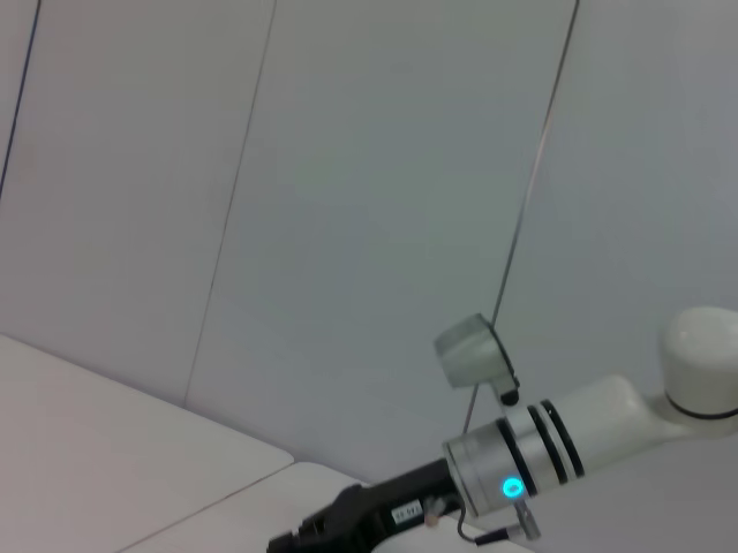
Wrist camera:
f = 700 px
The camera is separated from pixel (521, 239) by 82.6 centimetres.
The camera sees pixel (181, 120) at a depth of 99.8 centimetres.
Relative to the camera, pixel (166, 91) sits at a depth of 100.6 centimetres.
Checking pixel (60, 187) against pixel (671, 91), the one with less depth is pixel (671, 91).
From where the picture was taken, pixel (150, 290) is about 101.6 centimetres away.
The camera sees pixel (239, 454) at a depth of 86.9 centimetres.
